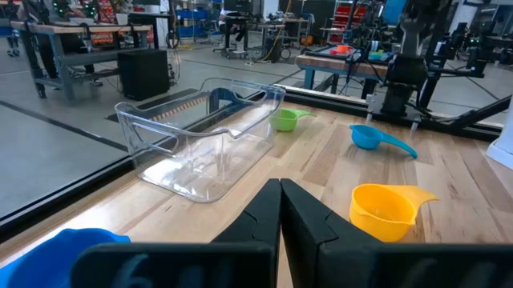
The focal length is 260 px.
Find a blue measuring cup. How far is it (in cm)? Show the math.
Position in the image: (367, 136)
Opposite edges: (352, 133), (413, 149)
Span in the image = sqrt((413 - 352)**2 + (149 - 133)**2) = 63 px
Physical span ~ 11.9 cm
Distance = focal length * physical span / span in the image = 260 * 11.9 / 63 = 49.1 cm
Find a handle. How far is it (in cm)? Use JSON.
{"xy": [387, 138], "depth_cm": 51.9}
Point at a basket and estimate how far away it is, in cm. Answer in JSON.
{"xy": [200, 137], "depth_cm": 30.4}
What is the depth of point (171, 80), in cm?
340.8
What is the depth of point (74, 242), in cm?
22.8
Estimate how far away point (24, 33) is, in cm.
272.4
